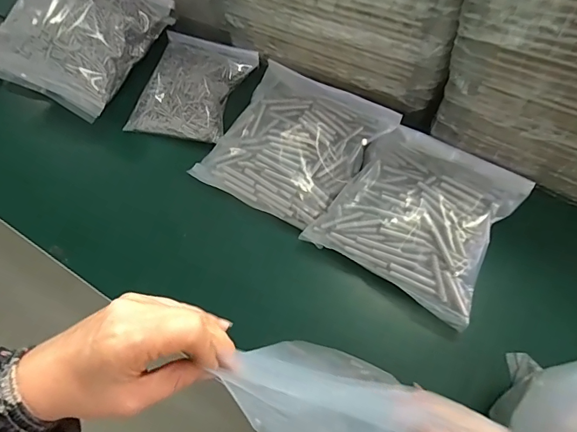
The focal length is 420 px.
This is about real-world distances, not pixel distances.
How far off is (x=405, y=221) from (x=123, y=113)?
0.405m

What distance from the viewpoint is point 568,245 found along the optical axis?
0.594m

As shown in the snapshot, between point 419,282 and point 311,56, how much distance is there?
30.2cm

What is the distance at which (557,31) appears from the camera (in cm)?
32.6

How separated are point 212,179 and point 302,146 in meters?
0.118

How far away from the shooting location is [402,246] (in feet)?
1.431

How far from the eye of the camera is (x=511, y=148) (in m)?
0.465

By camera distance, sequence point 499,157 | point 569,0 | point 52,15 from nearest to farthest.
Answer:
1. point 569,0
2. point 499,157
3. point 52,15

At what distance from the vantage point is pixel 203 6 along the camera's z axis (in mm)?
569

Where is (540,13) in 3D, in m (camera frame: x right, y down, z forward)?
(0.192, -0.155, 0.323)

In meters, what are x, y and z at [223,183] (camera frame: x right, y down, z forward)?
(-0.079, -0.040, 0.516)

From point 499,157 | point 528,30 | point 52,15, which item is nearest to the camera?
point 528,30

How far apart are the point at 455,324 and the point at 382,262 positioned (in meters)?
0.094

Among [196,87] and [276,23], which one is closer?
[276,23]

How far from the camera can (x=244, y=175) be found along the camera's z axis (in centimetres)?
50.7

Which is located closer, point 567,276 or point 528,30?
point 528,30

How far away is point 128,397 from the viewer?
0.778 ft

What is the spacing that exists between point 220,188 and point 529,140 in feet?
1.130

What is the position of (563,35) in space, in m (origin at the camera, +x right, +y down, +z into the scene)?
(0.212, -0.139, 0.326)

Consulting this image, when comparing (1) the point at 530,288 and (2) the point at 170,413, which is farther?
(2) the point at 170,413

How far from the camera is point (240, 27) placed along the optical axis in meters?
0.547

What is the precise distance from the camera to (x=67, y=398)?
230 millimetres

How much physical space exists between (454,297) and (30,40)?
1.921 feet
